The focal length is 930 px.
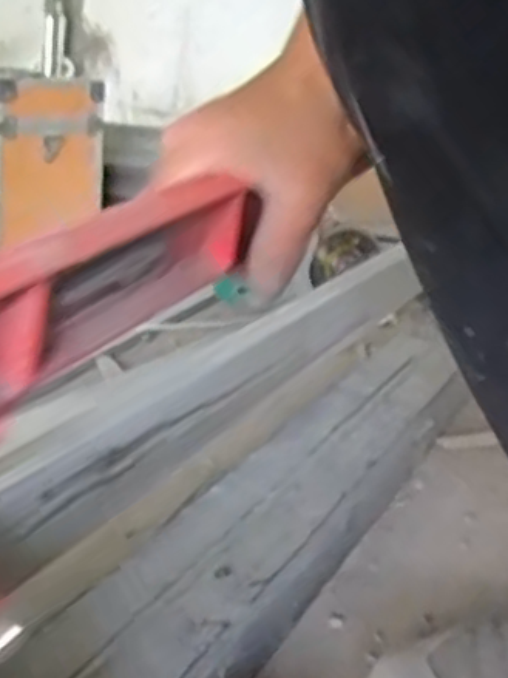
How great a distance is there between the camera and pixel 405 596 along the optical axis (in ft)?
1.793

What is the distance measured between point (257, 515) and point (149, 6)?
5.865 feet

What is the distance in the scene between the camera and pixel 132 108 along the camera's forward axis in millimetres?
2000

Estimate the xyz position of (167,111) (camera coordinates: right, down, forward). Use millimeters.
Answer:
(-188, -492, 1994)

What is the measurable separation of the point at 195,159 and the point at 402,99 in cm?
19.5

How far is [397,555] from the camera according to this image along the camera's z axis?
0.588 m

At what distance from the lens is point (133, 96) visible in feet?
6.584

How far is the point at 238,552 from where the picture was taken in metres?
0.499

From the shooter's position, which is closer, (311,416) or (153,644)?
(153,644)

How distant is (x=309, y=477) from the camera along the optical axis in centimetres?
58.7

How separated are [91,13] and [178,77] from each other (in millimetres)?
289

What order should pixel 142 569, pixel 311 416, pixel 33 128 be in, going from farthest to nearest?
1. pixel 33 128
2. pixel 311 416
3. pixel 142 569

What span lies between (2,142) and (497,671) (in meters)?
0.820

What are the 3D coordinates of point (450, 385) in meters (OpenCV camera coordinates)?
(0.160, 0.037, 0.762)

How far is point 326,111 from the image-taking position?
418 mm

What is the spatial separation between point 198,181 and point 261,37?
188.9 cm

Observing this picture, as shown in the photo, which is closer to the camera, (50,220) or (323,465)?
(323,465)

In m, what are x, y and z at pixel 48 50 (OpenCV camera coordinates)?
(-0.465, -0.652, 2.075)

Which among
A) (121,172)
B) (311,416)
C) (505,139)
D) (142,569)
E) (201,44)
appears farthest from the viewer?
(201,44)

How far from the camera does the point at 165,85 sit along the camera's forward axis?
2.000m

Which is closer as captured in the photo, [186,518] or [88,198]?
[186,518]

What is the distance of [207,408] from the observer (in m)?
0.431

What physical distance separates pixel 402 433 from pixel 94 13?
1.731 meters
